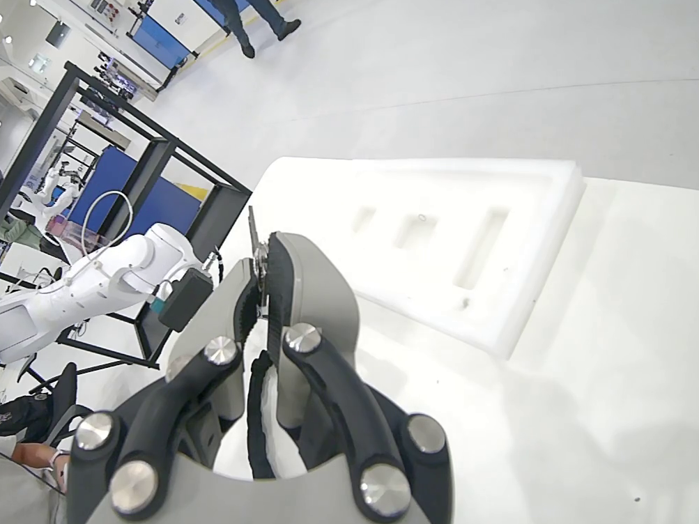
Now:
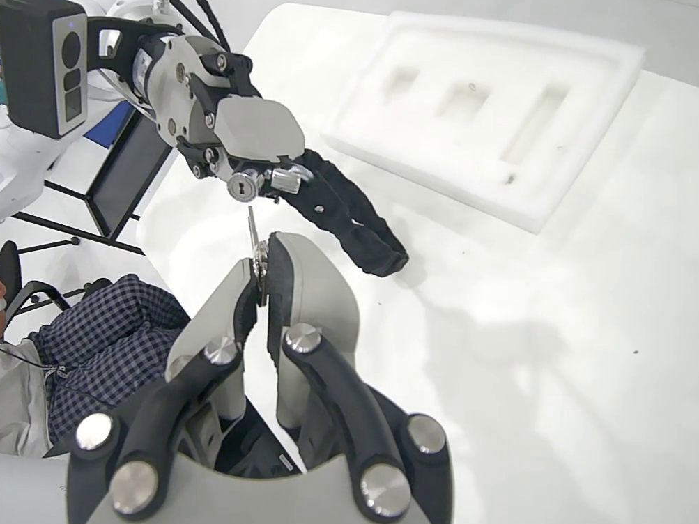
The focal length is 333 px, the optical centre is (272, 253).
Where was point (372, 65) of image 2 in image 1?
[342, 205]
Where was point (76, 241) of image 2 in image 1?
[126, 362]
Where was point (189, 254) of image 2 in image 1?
hidden
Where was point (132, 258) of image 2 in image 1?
hidden
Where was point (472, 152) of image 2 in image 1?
[427, 278]
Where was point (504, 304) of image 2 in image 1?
[482, 440]
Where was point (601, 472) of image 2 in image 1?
out of view
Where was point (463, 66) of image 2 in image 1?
[414, 200]
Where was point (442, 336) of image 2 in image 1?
hidden
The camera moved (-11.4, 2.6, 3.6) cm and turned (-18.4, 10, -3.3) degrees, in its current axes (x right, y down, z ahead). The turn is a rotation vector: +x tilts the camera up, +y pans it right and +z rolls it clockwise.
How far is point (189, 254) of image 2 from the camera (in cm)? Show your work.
Same point in image 1: hidden, so can't triangulate
Estimated depth ≈ 64.2 cm
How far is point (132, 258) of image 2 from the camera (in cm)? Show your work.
Same point in image 1: hidden, so can't triangulate
Estimated depth ≈ 177.0 cm
